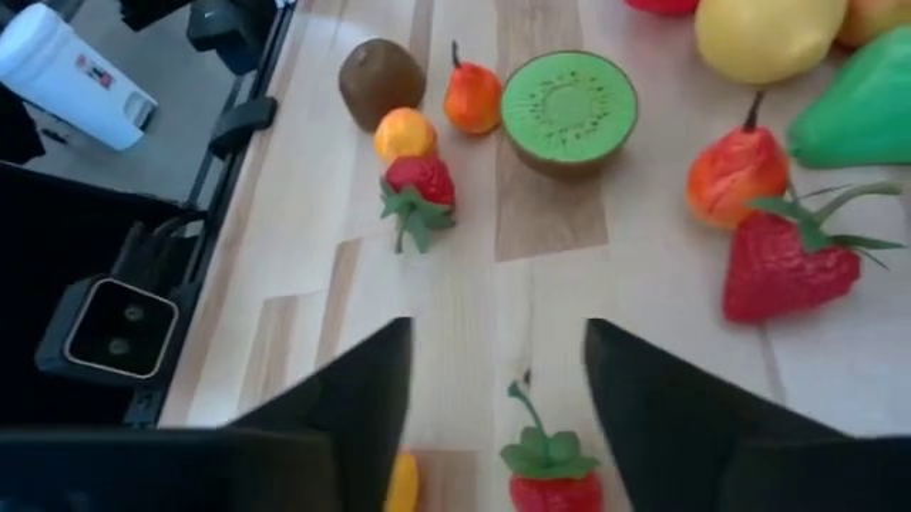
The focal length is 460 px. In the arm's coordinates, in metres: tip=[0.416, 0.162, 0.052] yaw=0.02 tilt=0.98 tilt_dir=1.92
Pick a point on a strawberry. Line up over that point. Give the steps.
Strawberry: at (551, 467)
Going straight down, the gripper lands at: (566, 397)
Offset right in the image ≈ -0.003 m
Offset up in the image ≈ -0.024 m
Image right, in the arm's axes = (cos(yaw), sin(yaw)) = (cos(0.02), sin(0.02)) = (1.000, 0.020)
Image up, in the arm's axes = (-sin(yaw), cos(yaw)) = (-0.020, 1.000)
Move = offset right · image right + offset up · image up = -0.003 · (1.000, 0.020) + (-0.024) · (-0.020, 1.000) = (-0.003, -0.024) m
New position = tip + move = (0.416, 0.162) + (-0.003, -0.024) = (0.413, 0.138) m
Length of the move = √((-0.003)² + (-0.024)²) = 0.024 m
Lined up already (within 0.02 m)? 0.024 ≥ 0.02, so no
